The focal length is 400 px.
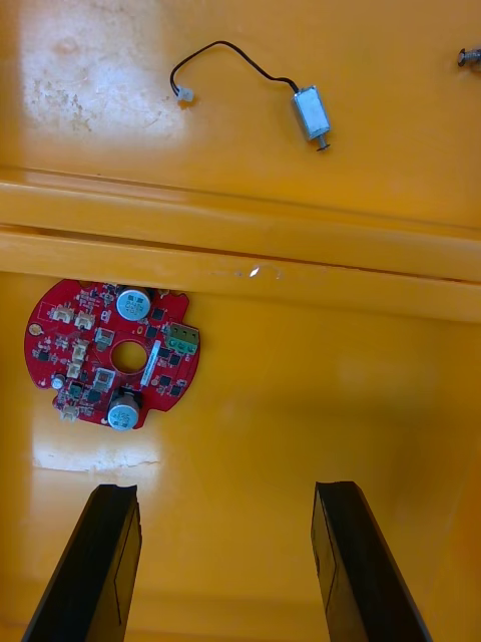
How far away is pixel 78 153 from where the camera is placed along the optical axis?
194 mm

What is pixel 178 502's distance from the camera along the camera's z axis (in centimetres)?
25.1

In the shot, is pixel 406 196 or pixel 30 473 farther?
pixel 30 473

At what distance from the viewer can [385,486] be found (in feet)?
0.813

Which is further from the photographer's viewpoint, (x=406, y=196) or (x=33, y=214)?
(x=406, y=196)

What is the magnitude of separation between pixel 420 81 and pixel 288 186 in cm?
7.8

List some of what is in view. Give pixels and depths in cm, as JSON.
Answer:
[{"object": "round red circuit board", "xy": [110, 354], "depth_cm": 21.2}]

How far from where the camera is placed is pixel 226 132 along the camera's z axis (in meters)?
0.191

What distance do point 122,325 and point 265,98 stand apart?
133 millimetres

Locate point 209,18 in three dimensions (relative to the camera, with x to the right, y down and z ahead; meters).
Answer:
(-0.010, -0.133, 0.177)

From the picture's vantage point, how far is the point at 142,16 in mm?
177

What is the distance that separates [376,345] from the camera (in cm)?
22.2

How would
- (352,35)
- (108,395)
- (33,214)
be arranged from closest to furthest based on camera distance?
(33,214), (352,35), (108,395)

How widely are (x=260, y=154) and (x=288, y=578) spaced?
27.3 centimetres

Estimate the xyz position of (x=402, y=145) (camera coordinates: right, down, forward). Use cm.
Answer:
(8.4, -8.1, 19.2)

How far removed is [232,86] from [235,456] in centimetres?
20.4

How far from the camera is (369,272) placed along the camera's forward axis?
145 mm

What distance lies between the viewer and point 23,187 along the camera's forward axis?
0.450 feet
